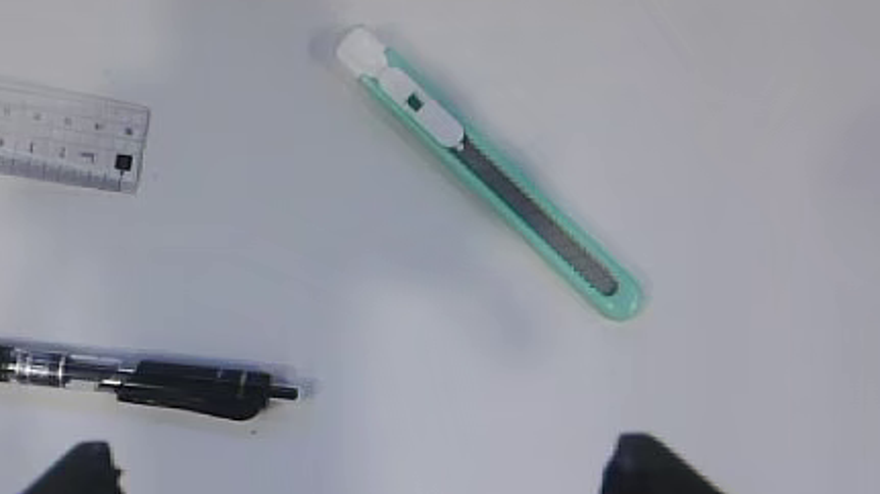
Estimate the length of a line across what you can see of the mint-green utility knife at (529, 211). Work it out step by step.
Actual size: about 12.8 cm
Edges: (345, 36), (636, 313)
Apparent size = sqrt((636 - 345)^2 + (313 - 36)^2) = 402 px
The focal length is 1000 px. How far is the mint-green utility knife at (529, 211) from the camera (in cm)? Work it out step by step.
Depth = focal length * actual size / apparent size = 1000 * 12.8 / 402 = 31.8 cm
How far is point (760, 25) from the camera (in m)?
0.329
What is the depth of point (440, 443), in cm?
32.3
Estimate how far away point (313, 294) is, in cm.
32.9
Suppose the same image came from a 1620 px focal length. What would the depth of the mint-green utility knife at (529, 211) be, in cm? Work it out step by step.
Depth = focal length * actual size / apparent size = 1620 * 12.8 / 402 = 51.6 cm
